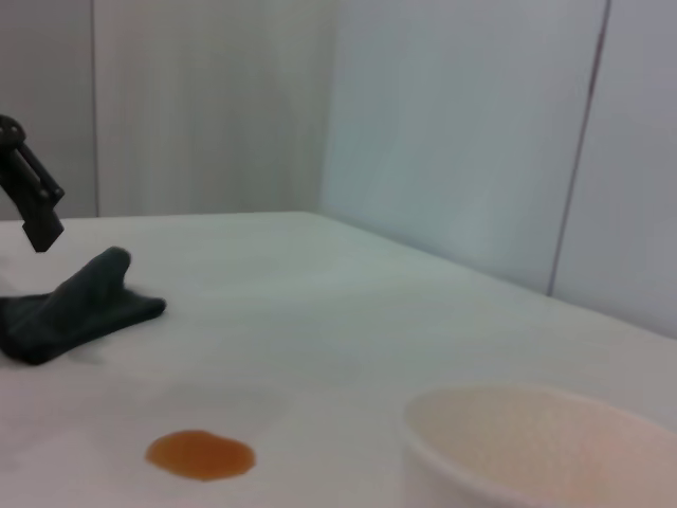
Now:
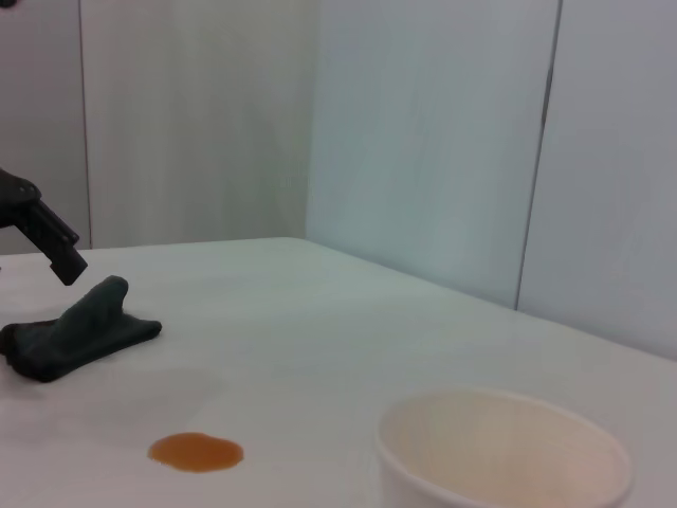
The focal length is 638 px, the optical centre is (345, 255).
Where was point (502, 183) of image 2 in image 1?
[541, 158]
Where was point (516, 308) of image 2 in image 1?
[551, 294]
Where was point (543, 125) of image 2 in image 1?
[591, 94]
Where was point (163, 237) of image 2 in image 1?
[170, 207]
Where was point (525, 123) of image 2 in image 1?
[570, 91]
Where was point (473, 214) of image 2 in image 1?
[506, 191]
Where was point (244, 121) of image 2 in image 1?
[258, 86]
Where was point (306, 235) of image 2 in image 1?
[320, 209]
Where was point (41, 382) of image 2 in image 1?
[29, 365]
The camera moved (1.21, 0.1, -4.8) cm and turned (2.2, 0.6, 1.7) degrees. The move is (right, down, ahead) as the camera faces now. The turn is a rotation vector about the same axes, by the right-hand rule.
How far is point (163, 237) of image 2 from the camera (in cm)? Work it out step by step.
In image 1: (170, 207)
Lens distortion: small
Corrected for the turn = (170, 207) rotated by (-2.2, -0.6, -1.7) degrees = (162, 237)
Shift in x = 162 - 163 = -1 px, too small to triangulate
Depth by eye ≈ 132.7 cm
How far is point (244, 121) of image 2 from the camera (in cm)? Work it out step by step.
In image 1: (258, 86)
Lens distortion: small
Corrected for the turn = (258, 86) rotated by (-2.2, -0.6, -1.7) degrees = (247, 114)
Shift in y = 114 - 121 = -7 px, too small to triangulate
Depth by eye ≈ 104.2 cm
